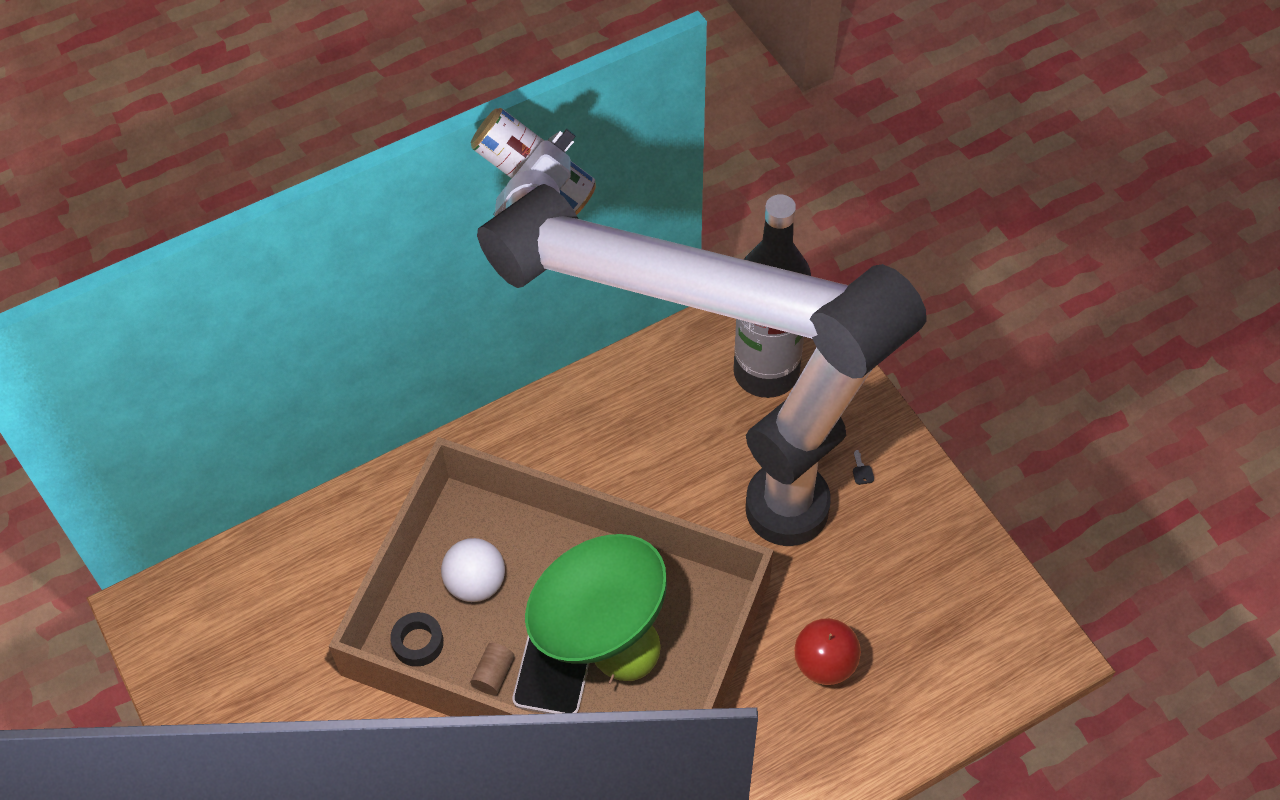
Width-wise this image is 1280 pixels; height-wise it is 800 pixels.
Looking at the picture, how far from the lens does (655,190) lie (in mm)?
2226

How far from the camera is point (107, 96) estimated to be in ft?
10.330

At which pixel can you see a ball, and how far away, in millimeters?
[473, 570], 1780 millimeters

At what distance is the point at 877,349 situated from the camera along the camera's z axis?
1460 mm

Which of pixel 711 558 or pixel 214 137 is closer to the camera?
pixel 711 558

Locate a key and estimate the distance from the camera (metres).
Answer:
(862,471), 1.906 metres

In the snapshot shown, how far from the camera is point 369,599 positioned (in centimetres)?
178.0

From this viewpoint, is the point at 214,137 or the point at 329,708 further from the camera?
the point at 214,137

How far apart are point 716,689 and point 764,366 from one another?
389mm

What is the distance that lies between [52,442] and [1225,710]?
1.651m

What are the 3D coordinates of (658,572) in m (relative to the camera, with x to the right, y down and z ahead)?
(0.019, 0.173, 1.733)

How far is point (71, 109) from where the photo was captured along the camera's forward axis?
313.4 centimetres

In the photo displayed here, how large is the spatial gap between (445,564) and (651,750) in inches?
21.41

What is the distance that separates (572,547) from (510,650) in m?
0.145

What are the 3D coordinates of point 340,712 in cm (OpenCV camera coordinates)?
(-30.7, 32.0, 177.0)

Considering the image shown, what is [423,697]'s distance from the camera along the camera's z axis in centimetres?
174.8

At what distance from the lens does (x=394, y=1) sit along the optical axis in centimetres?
326.3

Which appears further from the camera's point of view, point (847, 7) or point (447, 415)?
point (847, 7)

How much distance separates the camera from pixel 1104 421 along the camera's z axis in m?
2.754
